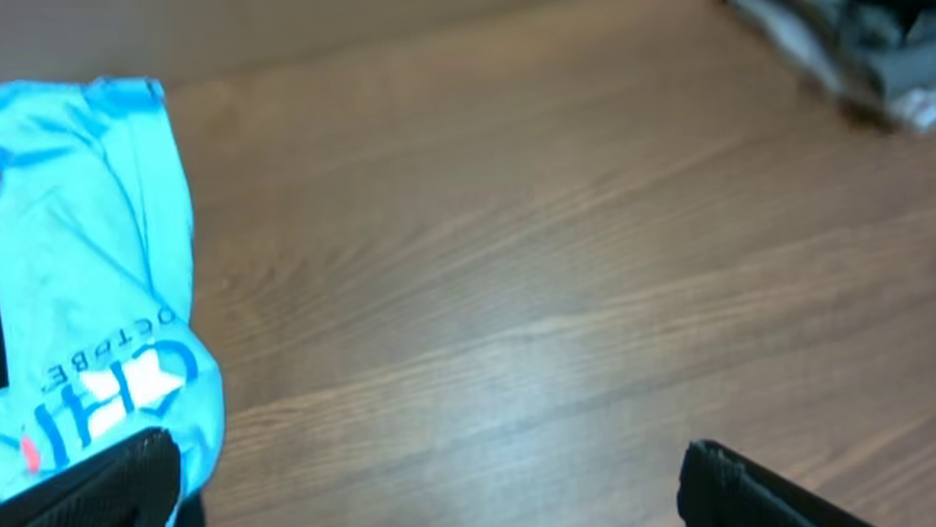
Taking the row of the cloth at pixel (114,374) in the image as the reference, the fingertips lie below it.
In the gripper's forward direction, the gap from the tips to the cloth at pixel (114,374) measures 0.256 metres.
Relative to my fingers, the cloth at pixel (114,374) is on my left.
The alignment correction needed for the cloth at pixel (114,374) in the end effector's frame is 0.245 metres to the left and 0.177 metres down.
